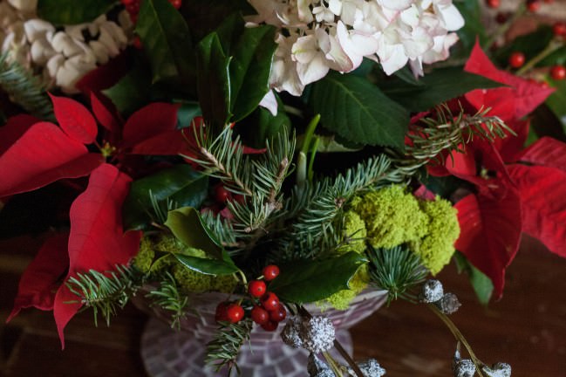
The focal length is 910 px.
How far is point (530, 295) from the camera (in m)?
0.808
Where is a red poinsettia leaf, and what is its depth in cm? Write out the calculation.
Position in the image: (97, 234)
Opposite edges: (62, 342), (116, 169)
Size in the image = sqrt((116 - 62)^2 + (342 - 169)^2) = 181 px
Physical size ≈ 10.8 cm
Distance = focal length * physical size / size in the image = 910 * 10.8 / 181 = 54.3 cm
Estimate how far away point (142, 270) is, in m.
0.568
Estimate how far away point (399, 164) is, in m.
0.580
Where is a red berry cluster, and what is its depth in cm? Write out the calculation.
Position in the image: (260, 304)
Opposite edges: (216, 320), (275, 294)
Size in the image = sqrt((275 - 216)^2 + (320 - 294)^2) = 64 px
Physical size ≈ 3.8 cm
Distance = focal length * physical size / size in the image = 910 * 3.8 / 64 = 54.0 cm
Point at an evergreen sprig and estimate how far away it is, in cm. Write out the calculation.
Position in the image: (105, 290)
Opposite edges: (72, 292), (143, 282)
Size in the image = sqrt((143 - 72)^2 + (292 - 282)^2) = 72 px
Physical size ≈ 4.3 cm
Distance = focal length * physical size / size in the image = 910 * 4.3 / 72 = 54.3 cm
